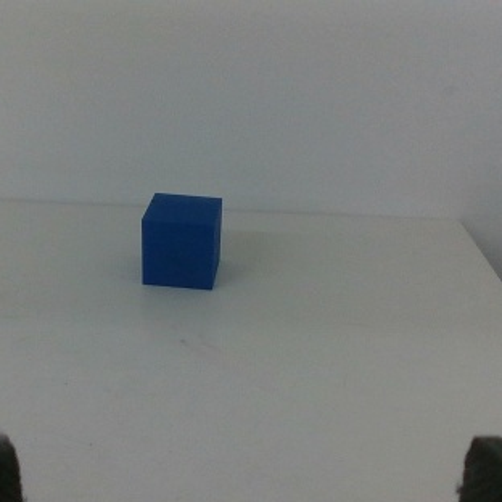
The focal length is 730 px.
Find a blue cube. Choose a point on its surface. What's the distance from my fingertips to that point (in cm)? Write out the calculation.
Where the fingertips would meet: pixel (246, 482), depth ≈ 11.9 cm
Blue cube: pixel (182, 240), depth ≈ 49.0 cm
Forward = object depth - fingertip depth = 49.0 - 11.9 = 37.1 cm
Right of the fingertips ≈ -2.3 cm
Down from the fingertips ≈ -6.4 cm
Distance = √(forward² + right² + down²) = √(37.1² + (-2.3)² + (-6.4)²) = 37.7 cm
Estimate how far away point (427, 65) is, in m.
0.58
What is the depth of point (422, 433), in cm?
38.3
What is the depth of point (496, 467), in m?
0.10
